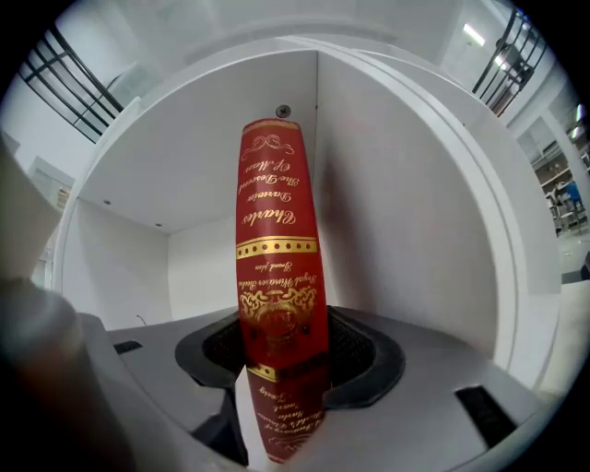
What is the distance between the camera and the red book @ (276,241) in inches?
2.7
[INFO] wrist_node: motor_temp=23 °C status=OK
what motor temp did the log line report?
23 °C
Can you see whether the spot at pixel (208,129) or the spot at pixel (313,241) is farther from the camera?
spot at pixel (208,129)
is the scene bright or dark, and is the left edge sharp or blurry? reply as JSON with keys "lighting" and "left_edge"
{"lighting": "bright", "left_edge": "blurry"}
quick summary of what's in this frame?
A red book with gold decoration stands upright between dark gripper fingers inside a white compartment, with a bright indoor room behind.
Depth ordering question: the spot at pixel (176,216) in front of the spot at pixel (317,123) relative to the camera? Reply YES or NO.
NO
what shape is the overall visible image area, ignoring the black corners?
roughly round, like a fisheye view
